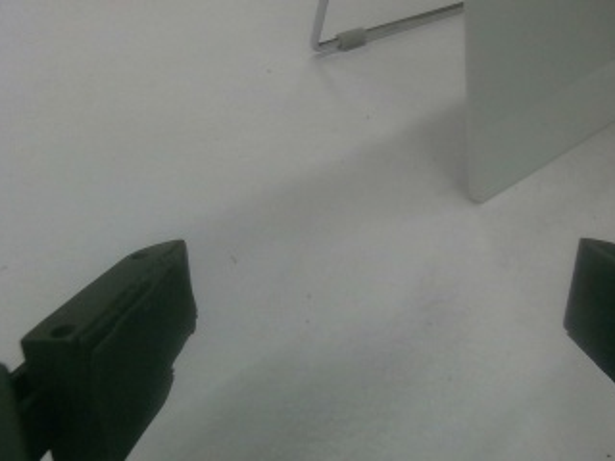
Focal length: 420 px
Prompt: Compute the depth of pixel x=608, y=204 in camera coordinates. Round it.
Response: The depth is 17 cm.

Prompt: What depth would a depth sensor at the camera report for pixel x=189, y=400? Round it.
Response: Roughly 12 cm from the viewpoint.

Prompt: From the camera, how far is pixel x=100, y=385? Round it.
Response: I'd estimate 6 cm.

